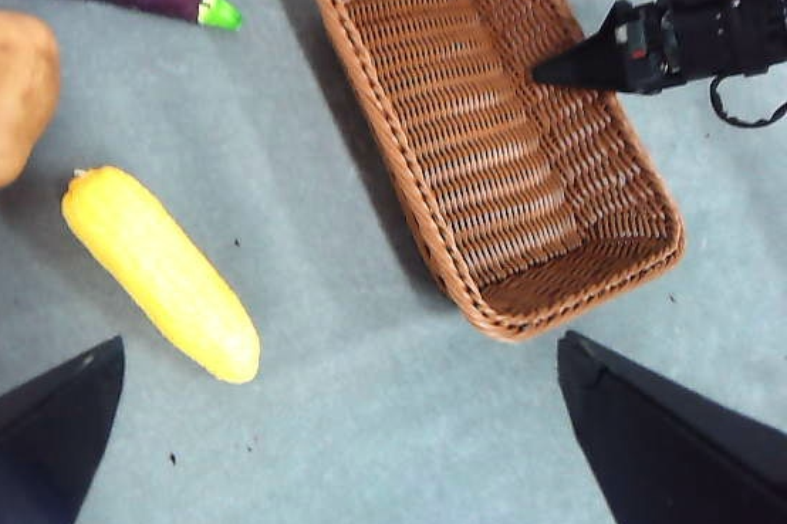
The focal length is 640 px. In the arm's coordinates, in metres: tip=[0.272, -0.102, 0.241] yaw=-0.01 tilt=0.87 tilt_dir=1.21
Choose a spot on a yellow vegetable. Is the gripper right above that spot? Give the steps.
Yellow vegetable: at (112, 213)
Spot straight below the gripper: (176, 462)
Offset right in the picture ~ -0.048 m
Offset up in the picture ~ 0.110 m
Picture right, in the arm's axes = (cos(yaw), sin(yaw)) = (cos(-0.01), sin(-0.01)) = (1.000, -0.010)
Picture up, in the arm's axes = (-sin(yaw), cos(yaw)) = (0.010, 1.000)
Move = offset right * picture right + offset up * picture up = -0.048 * (1.000, -0.010) + 0.110 * (0.010, 1.000) = (-0.047, 0.110) m
New position = tip + move = (0.272, -0.102) + (-0.047, 0.110) = (0.225, 0.008) m
Distance to move = sqrt((-0.047)**2 + 0.110**2) = 0.120 m
Lined up (within 0.02 m)? 0.120 >= 0.02, so no
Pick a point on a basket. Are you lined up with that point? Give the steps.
Basket: at (541, 213)
Spot straight below the gripper: (176, 462)
Offset right in the picture ~ 0.243 m
Offset up in the picture ~ 0.175 m
Picture right, in the arm's axes = (cos(yaw), sin(yaw)) = (cos(-0.01), sin(-0.01)) = (1.000, -0.010)
Picture up, in the arm's axes = (-sin(yaw), cos(yaw)) = (0.010, 1.000)
Move = offset right * picture right + offset up * picture up = 0.243 * (1.000, -0.010) + 0.175 * (0.010, 1.000) = (0.245, 0.173) m
New position = tip + move = (0.272, -0.102) + (0.245, 0.173) = (0.517, 0.071) m
Distance to move = sqrt(0.245**2 + 0.173**2) = 0.300 m
Lined up (within 0.02 m)? 0.300 >= 0.02, so no
